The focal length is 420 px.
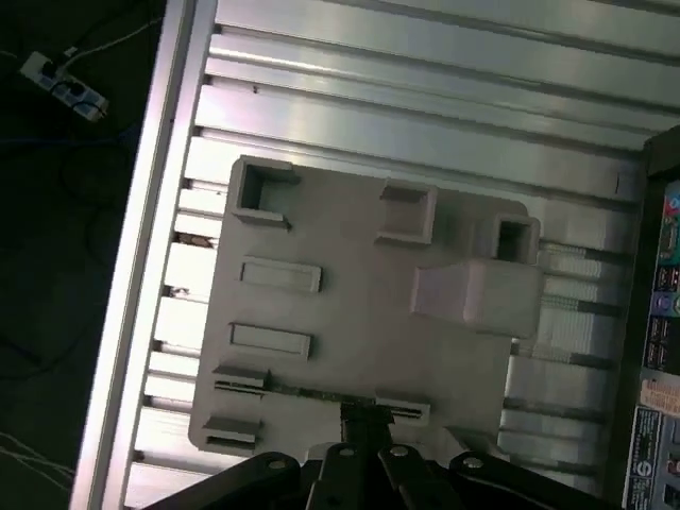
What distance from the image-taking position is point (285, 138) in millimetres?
311

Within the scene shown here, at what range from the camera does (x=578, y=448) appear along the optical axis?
1.002 ft

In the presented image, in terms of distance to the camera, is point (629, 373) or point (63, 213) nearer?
point (629, 373)

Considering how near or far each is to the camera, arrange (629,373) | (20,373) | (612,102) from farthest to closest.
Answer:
(20,373)
(612,102)
(629,373)

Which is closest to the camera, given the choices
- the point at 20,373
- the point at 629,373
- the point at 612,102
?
the point at 629,373

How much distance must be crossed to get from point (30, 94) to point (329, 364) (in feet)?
4.194

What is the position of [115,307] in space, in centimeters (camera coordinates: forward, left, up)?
(30.1, 16.0, -3.3)

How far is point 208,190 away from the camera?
30.8 centimetres

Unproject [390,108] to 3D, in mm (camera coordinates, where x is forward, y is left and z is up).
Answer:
(314, -39, 114)

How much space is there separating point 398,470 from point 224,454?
0.671 feet

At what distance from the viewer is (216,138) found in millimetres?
311

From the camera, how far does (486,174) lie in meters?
0.313

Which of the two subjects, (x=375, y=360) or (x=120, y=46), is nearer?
(x=375, y=360)

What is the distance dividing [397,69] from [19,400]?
1.283 m

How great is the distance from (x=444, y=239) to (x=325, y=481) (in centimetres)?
23.1

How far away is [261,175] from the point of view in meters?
0.289

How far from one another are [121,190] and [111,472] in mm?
982

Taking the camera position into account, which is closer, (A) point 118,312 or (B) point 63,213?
(A) point 118,312

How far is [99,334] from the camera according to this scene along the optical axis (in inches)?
43.37

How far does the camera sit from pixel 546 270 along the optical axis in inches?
12.29

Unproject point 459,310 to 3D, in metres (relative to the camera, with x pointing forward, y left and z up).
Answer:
(0.171, -0.049, -0.020)

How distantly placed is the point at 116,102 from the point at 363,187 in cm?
110.1

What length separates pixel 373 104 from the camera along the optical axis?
0.314 meters
